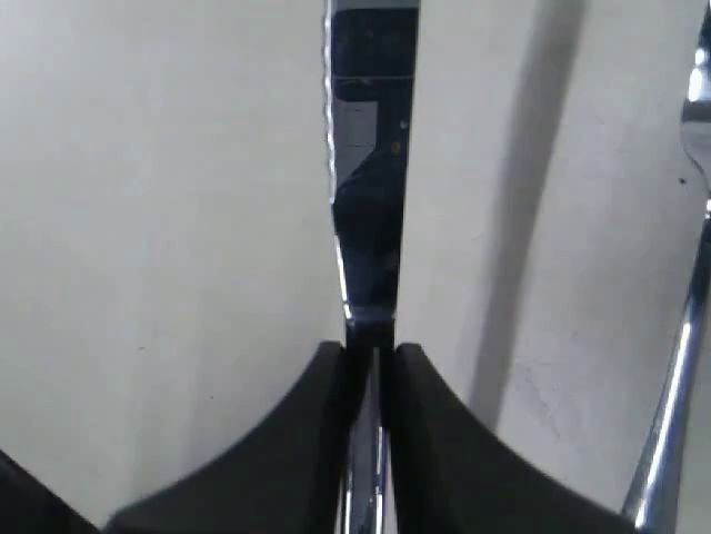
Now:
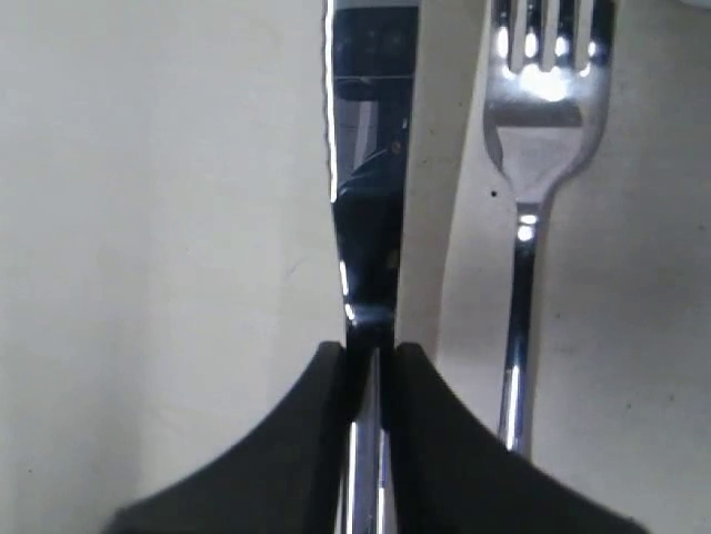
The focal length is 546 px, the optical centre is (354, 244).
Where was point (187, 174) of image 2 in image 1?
hidden
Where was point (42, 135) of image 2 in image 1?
[261, 118]
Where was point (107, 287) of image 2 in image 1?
[302, 247]
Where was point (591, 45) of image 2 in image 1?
out of view
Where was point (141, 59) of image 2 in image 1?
hidden
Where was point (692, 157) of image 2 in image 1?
out of view
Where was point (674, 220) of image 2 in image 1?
out of view
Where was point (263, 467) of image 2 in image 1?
on the gripper
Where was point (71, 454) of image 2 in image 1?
[249, 389]
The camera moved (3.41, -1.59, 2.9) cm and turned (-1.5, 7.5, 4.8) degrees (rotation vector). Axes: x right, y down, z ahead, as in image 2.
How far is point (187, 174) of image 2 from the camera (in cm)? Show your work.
In image 1: hidden, so can't triangulate
Depth by eye ≈ 16.6 cm
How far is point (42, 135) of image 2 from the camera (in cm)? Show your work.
In image 1: (261, 118)
Lens distortion: small
With the camera's turn undone = (261, 118) rotated by (1.5, -7.5, -4.8) degrees = (173, 110)
Parallax in x = 173 − 42 = 131 px
Pixels from centre = 173 − 354 = -181 px
Depth = (focal length × move right − pixels from centre × move ahead) / parallax = (546 × 3.41 − (-181) × 2.9) / 131 = (1861.86 − (-524.9)) / 131 = 2386.76 / 131 = 18.2 cm
